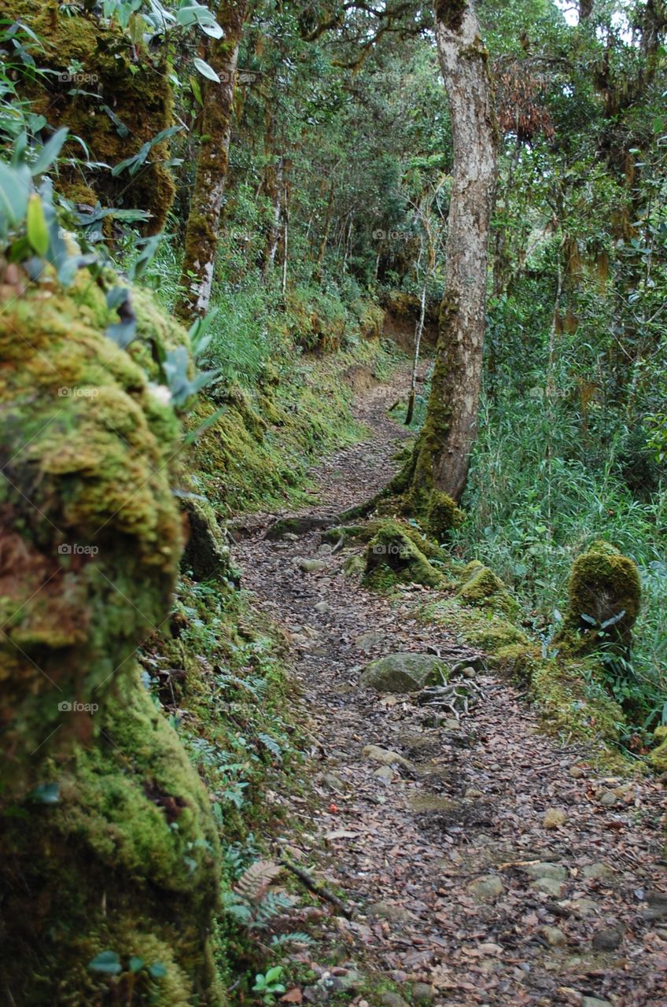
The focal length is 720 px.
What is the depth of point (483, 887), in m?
3.22
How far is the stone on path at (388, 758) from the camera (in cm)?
425.8
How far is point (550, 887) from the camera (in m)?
3.25
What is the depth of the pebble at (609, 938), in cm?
293.0
